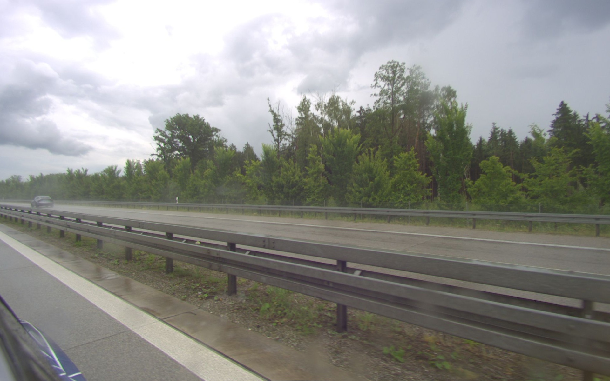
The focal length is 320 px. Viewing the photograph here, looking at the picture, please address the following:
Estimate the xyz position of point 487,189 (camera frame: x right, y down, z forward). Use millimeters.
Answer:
(9738, -6, 16462)

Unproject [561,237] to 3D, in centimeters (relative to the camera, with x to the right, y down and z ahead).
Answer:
(877, 158, 1064)

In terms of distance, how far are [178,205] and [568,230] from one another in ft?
95.2

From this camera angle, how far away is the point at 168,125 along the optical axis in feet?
240

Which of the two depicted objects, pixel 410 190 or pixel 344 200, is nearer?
pixel 410 190

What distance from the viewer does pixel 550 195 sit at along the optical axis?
49.4 feet

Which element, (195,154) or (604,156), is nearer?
(604,156)

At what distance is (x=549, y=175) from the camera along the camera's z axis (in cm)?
1491

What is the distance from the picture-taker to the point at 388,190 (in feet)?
67.5

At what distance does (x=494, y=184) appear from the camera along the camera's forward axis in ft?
54.0

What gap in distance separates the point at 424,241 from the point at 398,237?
3.36ft

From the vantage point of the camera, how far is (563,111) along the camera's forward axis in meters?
61.5

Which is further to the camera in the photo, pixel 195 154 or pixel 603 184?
pixel 195 154

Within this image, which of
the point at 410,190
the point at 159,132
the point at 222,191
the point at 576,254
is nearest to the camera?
the point at 576,254

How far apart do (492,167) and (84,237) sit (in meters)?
18.8

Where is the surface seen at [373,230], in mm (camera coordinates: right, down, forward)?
(3140, 1697, 13586)

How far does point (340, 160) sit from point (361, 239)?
1204 centimetres

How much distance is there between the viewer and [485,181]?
1667cm

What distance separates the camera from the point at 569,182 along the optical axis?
46.5 ft

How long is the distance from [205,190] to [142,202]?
13916mm

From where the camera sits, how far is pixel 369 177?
20969 millimetres

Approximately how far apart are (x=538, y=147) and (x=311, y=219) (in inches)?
477

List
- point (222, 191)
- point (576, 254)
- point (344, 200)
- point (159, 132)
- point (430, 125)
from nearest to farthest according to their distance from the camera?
1. point (576, 254)
2. point (344, 200)
3. point (222, 191)
4. point (430, 125)
5. point (159, 132)
